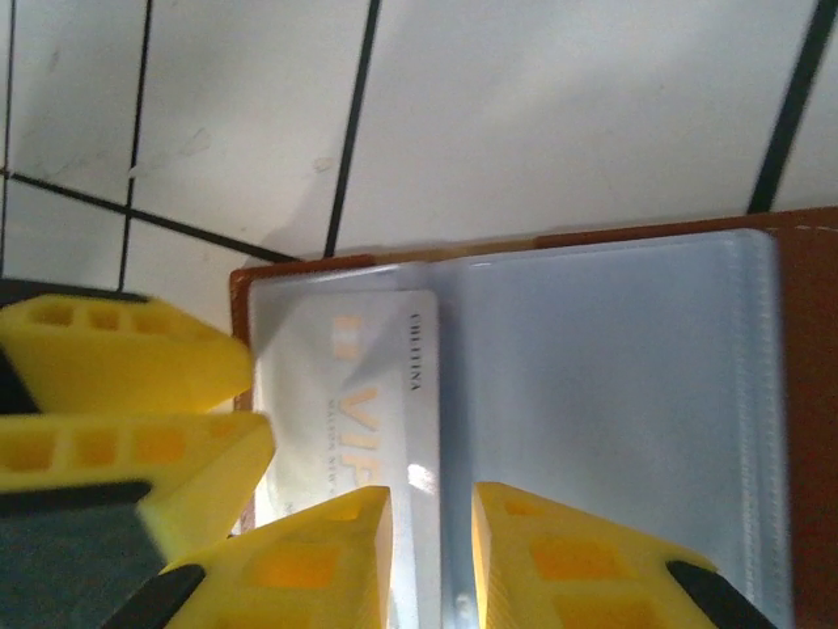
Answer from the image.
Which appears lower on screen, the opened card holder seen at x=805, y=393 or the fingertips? the fingertips
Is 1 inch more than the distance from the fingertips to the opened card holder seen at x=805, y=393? no
